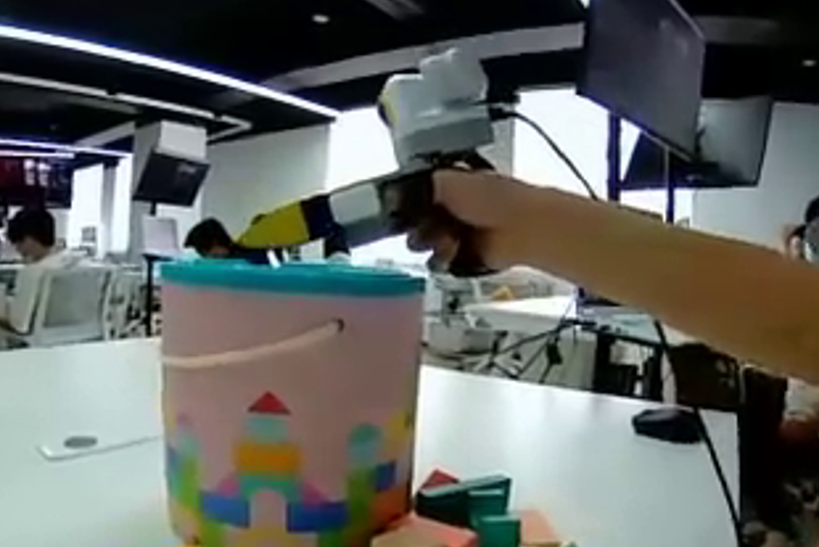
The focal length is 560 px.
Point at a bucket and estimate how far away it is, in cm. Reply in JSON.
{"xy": [289, 360], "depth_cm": 32.9}
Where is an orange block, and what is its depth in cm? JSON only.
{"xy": [534, 529], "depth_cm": 38.9}
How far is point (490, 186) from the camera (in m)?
0.352
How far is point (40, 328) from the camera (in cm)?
234.9
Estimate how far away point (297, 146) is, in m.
6.063
